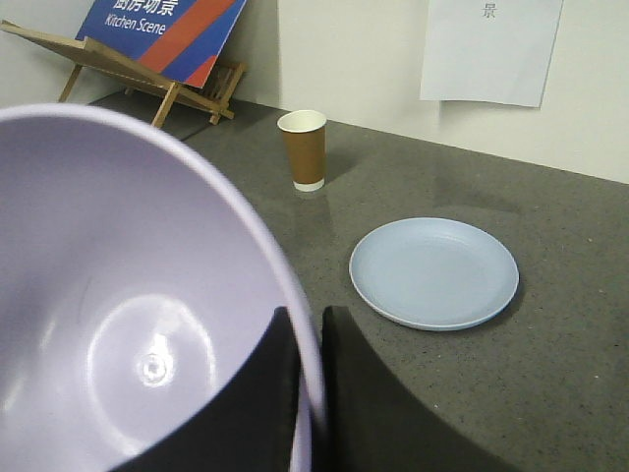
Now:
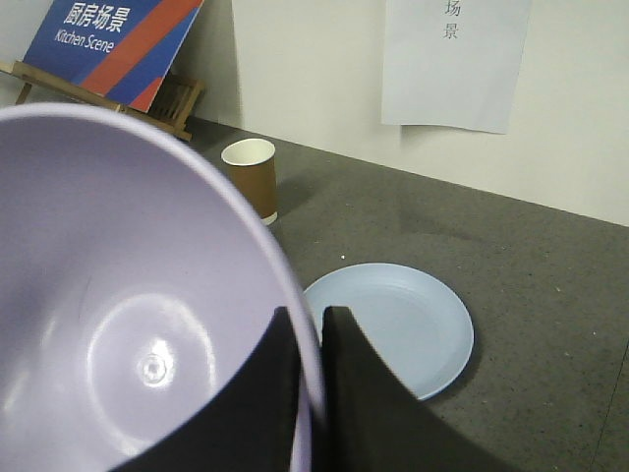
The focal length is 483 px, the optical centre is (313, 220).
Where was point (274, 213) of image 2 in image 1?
[322, 180]
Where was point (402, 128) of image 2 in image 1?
[441, 103]
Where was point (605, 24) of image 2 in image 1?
out of view
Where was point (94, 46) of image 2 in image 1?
[146, 29]
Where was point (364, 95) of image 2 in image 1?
[403, 73]
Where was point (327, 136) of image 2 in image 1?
[365, 113]
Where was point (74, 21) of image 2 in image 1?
[124, 6]
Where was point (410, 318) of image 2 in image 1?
[457, 263]
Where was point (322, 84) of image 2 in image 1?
[363, 63]
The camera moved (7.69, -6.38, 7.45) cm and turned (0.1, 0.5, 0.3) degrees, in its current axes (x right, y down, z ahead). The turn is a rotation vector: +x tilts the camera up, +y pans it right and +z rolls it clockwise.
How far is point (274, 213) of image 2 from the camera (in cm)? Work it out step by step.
Match in image 1: (322, 180)
Lens distortion: small
With the camera's turn undone = (322, 180) rotated by (-0.1, -0.5, -0.3) degrees = (318, 181)
Disparity in x = 318 - 274 = 44 px
Pixels from centre = 318 - 313 = 5 px
Depth = (focal length · move right - pixels from centre · move ahead) / disparity = (483 · 7.69 - 5 · 7.45) / 44 = (3714.27 - 37.25) / 44 = 3677.02 / 44 = 83.6 cm
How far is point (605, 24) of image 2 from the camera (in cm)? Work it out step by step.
Match in image 1: out of view, so can't triangulate
Depth by eye ≈ 63.3 cm
